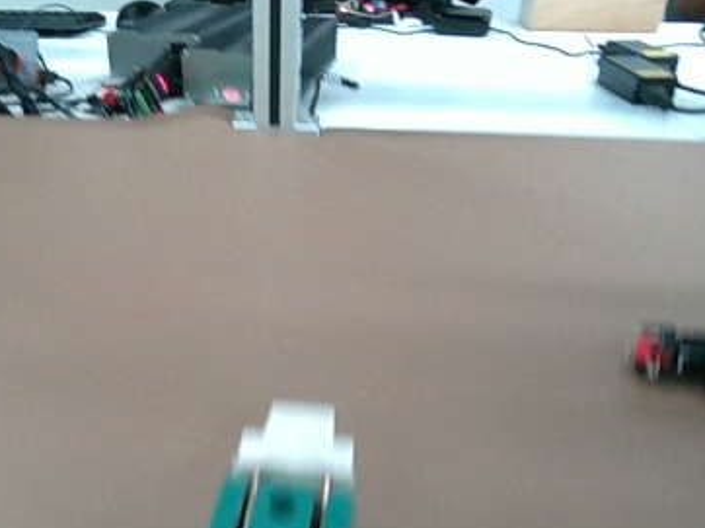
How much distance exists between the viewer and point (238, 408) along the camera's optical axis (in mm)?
338

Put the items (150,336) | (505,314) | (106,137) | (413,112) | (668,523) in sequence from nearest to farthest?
1. (668,523)
2. (150,336)
3. (505,314)
4. (106,137)
5. (413,112)

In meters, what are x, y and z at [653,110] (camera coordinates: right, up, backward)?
(0.321, 0.163, -0.872)

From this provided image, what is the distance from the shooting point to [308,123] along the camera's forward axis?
727mm

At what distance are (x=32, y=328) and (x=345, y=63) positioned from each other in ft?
2.377

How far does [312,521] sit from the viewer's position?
0.219 meters

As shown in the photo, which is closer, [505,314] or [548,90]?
[505,314]

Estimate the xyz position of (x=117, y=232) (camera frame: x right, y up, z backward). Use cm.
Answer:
(-15.9, 2.1, -49.9)

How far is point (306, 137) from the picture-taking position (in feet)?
2.298

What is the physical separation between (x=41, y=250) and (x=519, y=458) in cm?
32.1

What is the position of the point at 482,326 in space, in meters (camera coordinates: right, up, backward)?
(0.069, -0.034, -0.418)

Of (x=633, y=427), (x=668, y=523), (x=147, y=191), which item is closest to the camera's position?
(x=668, y=523)

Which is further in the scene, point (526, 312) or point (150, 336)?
point (526, 312)

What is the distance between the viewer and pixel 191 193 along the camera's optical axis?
0.567 m

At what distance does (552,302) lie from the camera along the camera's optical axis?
0.445 m

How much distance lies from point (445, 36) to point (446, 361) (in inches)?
37.12

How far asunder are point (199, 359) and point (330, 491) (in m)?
0.160

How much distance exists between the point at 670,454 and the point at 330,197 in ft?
1.037

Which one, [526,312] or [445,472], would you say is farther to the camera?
[526,312]

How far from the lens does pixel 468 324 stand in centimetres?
41.9

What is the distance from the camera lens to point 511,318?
1.398ft

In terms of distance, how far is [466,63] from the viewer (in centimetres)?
106.4

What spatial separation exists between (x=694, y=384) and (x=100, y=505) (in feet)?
0.926
